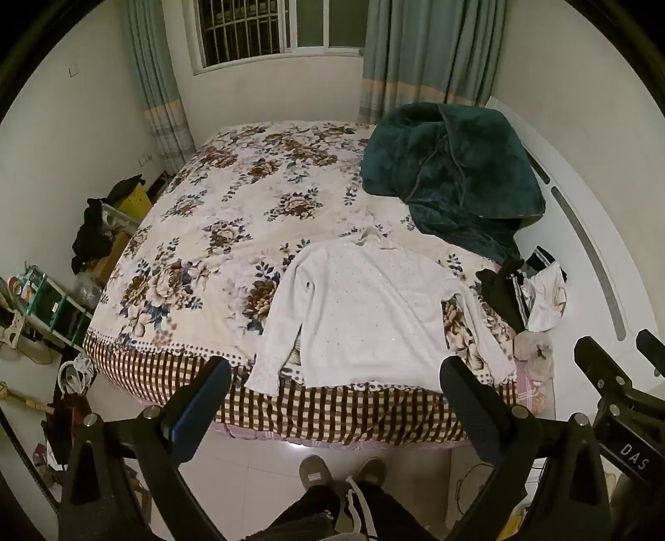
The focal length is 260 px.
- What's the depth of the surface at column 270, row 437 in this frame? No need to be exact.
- It's 63 centimeters away.
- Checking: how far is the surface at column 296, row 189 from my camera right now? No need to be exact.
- Its depth is about 102 centimeters.
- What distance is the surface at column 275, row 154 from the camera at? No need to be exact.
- Roughly 117 centimeters.
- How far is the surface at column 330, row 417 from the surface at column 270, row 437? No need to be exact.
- That's roughly 21 centimeters.
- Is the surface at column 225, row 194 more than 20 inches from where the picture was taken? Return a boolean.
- true
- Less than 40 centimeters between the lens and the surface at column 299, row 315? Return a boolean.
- false
